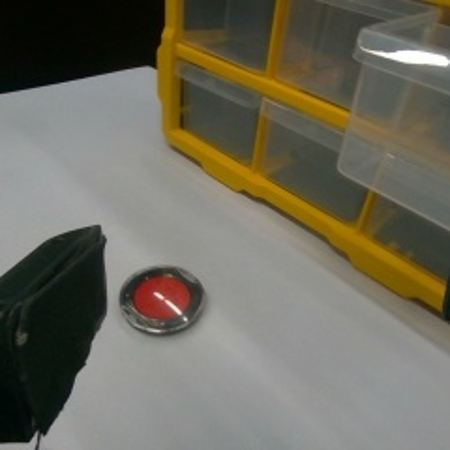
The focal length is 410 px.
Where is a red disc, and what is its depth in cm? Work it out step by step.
Location: (160, 299)
Edges: (134, 298), (190, 298)
Span in pixels = 190 - 134 = 56 px
Physical span ≈ 4.1 cm
Depth = focal length · physical span / span in pixels = 410 · 4.1 / 56 = 30.0 cm
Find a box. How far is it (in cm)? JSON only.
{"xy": [317, 68], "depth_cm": 31.9}
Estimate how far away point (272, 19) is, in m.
0.327
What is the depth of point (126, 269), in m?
0.325
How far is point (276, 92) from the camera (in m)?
0.348
